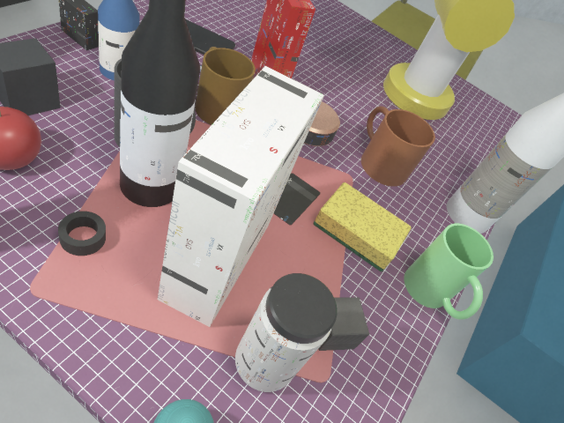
[INFO] the sponge @ <362, 226> or the jar @ <285, 331> in front: jar
[INFO] the bottle @ <531, 147> depth (millimetres): 586
[INFO] distance camera to the surface at <173, 151> (millimetres): 506
[INFO] the surface at <201, 372> depth (from camera) (millimetres): 462
[INFO] the surface at <552, 386> depth (millimetres): 1241
[INFO] depth reading for the surface at <102, 51> (millimetres): 668
[INFO] farther of the surface at <199, 237> and the surface at <358, 254>: surface at <358, 254>
